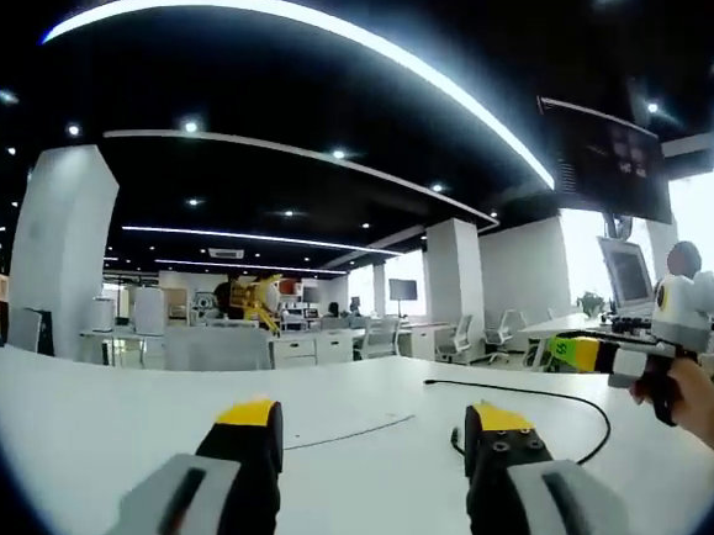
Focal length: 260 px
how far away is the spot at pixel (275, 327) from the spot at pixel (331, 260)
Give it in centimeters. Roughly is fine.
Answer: about 368 centimeters
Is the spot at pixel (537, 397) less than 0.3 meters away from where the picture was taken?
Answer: no
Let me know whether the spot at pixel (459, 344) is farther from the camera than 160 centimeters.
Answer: yes
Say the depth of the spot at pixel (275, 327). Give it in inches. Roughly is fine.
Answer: about 94 inches
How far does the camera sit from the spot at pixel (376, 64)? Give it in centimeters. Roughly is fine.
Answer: about 170 centimeters
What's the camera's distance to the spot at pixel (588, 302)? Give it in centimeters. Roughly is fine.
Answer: about 201 centimeters
